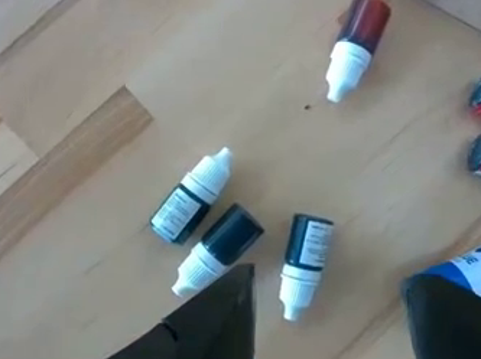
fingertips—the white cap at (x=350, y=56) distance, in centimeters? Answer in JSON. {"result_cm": 13.7}
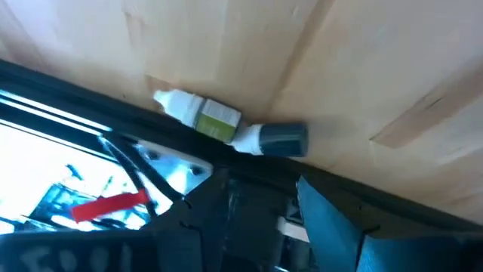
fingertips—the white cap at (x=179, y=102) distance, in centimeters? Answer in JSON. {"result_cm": 6.3}
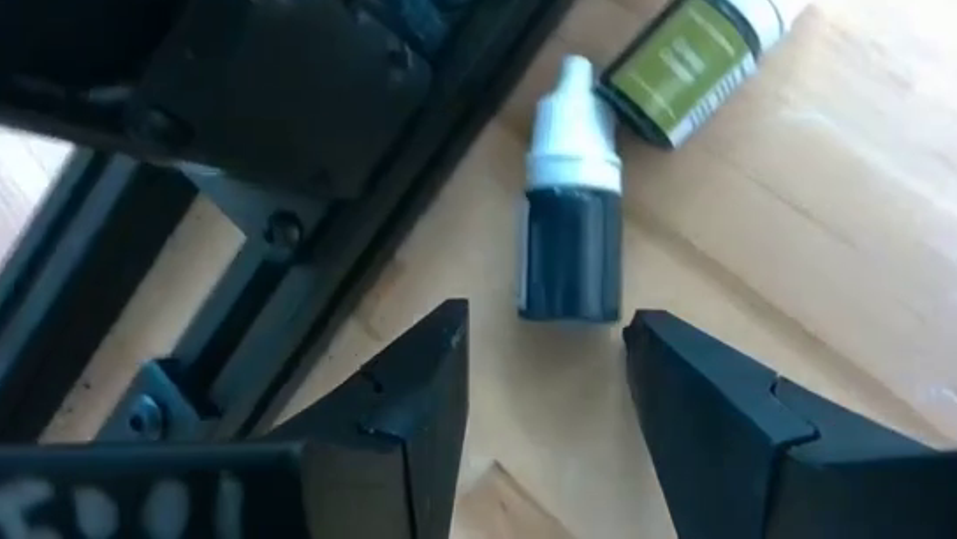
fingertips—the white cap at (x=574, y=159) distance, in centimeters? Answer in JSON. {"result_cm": 3.3}
